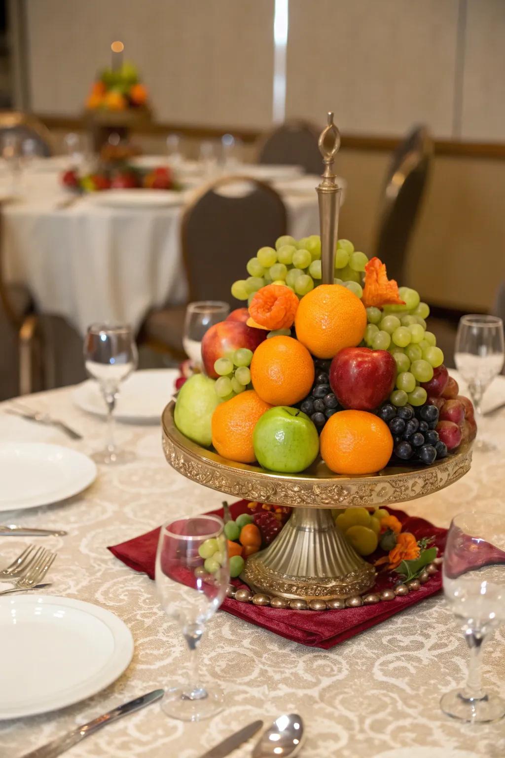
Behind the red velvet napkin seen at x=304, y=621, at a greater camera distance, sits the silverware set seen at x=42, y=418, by 0.62 m.
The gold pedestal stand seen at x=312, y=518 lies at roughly 1.53 m from the camera.
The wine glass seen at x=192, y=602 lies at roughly 1.29 m from the camera.
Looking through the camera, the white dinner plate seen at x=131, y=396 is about 2.20 m away.
